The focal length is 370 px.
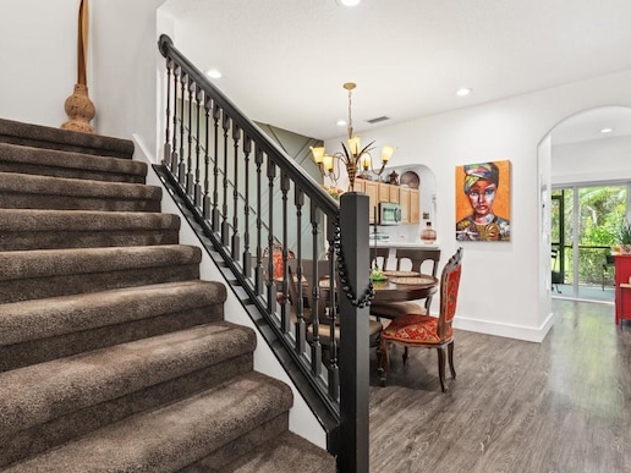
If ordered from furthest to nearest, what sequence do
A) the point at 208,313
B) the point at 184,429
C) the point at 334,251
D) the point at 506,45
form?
the point at 506,45, the point at 208,313, the point at 334,251, the point at 184,429

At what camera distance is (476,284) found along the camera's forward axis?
4490 millimetres

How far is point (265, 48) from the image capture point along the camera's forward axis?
3292 mm

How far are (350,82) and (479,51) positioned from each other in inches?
51.8

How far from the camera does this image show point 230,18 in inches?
113

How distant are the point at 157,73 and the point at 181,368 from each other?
89.7 inches

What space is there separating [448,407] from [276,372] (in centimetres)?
148

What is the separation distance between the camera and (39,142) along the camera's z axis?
2498 millimetres

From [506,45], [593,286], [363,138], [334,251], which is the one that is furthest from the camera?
[593,286]

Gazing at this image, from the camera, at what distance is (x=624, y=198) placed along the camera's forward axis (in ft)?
20.3

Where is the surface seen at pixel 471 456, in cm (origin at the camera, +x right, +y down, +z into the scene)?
(85, 119, 197)

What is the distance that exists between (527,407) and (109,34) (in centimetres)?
446

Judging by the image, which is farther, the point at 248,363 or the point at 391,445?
the point at 391,445

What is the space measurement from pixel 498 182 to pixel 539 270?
1114 mm

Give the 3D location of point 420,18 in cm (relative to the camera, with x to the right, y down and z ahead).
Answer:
(80, -165, 273)

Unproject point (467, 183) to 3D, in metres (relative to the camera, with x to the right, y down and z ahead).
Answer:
(1.93, -0.67, 4.54)

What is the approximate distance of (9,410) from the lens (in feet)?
3.58

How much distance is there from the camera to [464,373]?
3.11 meters

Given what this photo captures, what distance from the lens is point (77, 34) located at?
347cm

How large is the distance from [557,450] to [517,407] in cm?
49

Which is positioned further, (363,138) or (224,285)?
(363,138)

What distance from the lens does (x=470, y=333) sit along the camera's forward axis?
14.5 ft

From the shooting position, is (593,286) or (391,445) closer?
(391,445)
